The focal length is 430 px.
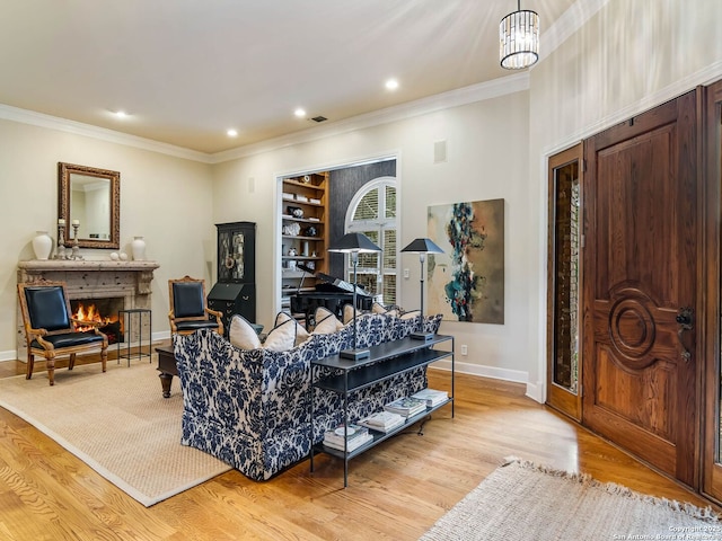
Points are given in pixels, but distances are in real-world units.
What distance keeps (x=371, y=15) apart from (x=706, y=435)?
3798 millimetres

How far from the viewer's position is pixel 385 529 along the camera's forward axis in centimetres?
215

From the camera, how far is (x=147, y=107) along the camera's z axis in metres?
5.76

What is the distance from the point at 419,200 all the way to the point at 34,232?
546 cm

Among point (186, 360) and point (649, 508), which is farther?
point (186, 360)

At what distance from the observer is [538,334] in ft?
13.8

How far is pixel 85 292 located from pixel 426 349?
5.46 metres

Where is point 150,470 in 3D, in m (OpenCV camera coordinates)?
(-1.34, 1.28, 2.73)

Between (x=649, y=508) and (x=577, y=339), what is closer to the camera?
(x=649, y=508)

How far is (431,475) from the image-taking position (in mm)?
2707

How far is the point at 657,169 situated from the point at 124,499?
151 inches

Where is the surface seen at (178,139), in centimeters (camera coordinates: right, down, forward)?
(-309, -223, 725)

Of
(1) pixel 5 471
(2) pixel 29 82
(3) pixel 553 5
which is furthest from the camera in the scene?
(2) pixel 29 82

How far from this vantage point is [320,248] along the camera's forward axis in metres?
9.21

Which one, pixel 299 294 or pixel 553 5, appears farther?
pixel 299 294

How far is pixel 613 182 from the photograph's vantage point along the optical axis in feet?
10.5

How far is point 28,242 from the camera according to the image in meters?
6.05

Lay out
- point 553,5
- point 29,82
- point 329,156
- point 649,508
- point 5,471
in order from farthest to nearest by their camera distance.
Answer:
point 329,156 → point 29,82 → point 553,5 → point 5,471 → point 649,508

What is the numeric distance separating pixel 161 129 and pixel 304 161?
2.26 meters

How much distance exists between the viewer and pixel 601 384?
3314 mm

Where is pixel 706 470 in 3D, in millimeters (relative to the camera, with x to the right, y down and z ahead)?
(1961, 1135, 2426)

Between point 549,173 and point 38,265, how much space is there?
6444 mm

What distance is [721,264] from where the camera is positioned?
2393 millimetres
